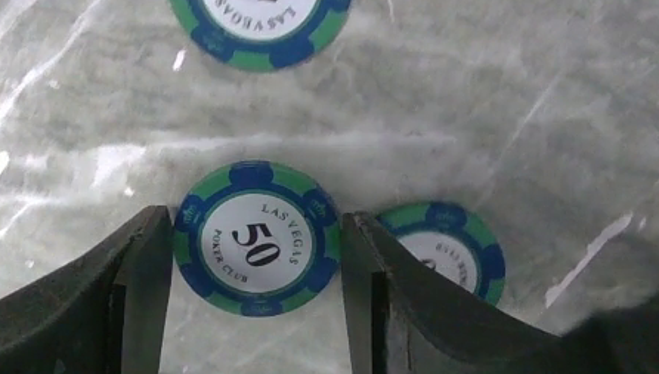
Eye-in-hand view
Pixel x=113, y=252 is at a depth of 11cm.
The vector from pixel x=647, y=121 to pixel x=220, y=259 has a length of 10cm.
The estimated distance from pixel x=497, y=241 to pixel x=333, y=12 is 7cm.
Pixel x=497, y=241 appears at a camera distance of 16cm.
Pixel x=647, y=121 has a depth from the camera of 15cm.
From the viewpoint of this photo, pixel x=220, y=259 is 15cm away.
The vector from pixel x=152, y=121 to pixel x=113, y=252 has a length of 5cm.
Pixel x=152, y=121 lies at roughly 15cm from the camera.
